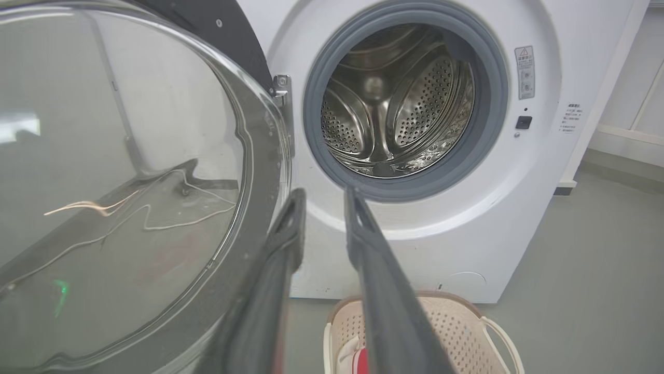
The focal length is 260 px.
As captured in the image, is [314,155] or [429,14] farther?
[314,155]

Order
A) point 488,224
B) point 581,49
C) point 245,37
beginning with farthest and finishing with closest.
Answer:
point 488,224, point 581,49, point 245,37

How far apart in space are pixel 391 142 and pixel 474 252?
42.6 cm

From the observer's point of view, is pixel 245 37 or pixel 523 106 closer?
pixel 245 37

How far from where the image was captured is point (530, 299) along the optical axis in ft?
2.190

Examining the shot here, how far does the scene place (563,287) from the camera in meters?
0.700

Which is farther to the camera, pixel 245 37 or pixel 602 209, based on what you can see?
pixel 602 209

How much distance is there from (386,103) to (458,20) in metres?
0.433

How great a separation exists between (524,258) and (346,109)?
74.2cm

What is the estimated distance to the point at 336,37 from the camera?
38.1 cm

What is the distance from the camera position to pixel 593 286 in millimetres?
695

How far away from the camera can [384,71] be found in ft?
2.454

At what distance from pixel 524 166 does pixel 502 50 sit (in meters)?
0.209

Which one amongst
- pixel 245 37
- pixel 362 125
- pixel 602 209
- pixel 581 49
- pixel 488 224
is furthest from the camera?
pixel 602 209

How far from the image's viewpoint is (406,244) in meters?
0.539

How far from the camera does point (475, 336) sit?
0.469 meters

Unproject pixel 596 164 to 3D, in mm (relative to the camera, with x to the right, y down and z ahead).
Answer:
(1519, -95, 1378)

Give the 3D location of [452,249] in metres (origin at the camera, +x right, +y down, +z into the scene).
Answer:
(0.261, 0.147, 0.541)

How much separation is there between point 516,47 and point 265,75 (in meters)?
0.376

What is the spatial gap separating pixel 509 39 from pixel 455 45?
0.244ft

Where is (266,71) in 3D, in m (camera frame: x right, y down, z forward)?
(-0.085, -0.147, 0.340)

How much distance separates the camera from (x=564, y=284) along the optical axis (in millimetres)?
706

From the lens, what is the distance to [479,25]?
358mm
